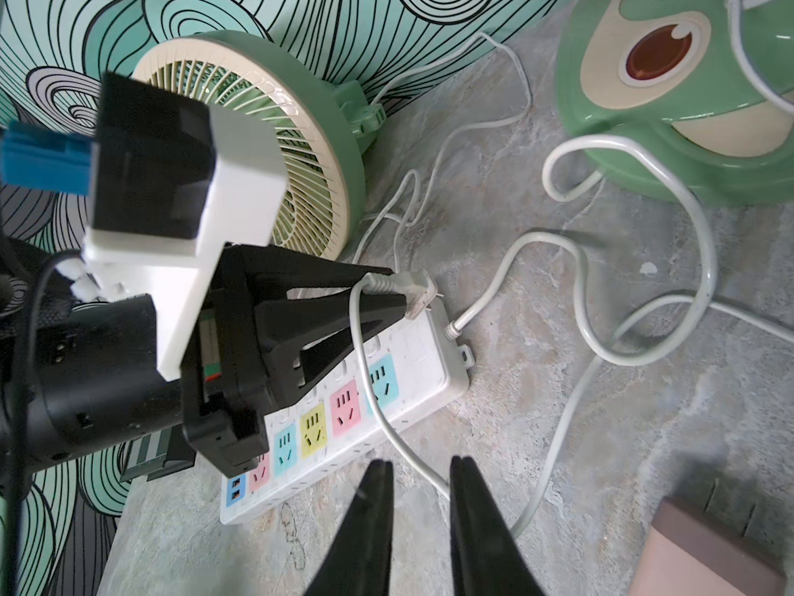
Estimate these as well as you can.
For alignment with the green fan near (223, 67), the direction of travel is left.
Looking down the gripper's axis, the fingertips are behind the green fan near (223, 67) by 267 millimetres.
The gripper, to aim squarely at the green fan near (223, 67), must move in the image up.
